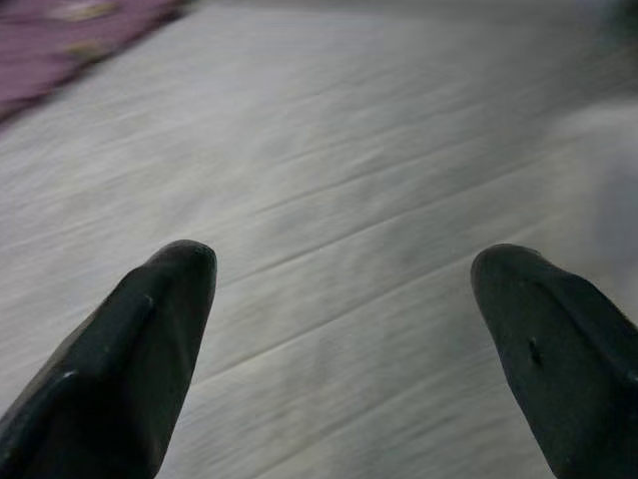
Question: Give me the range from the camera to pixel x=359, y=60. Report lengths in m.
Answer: 0.913 m

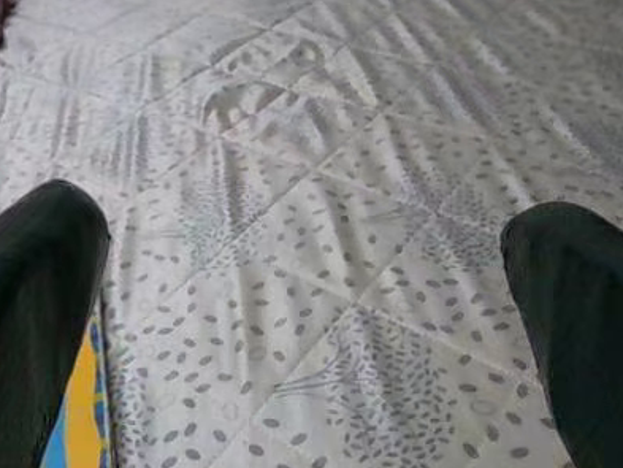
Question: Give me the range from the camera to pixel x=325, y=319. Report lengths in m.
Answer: 0.389 m

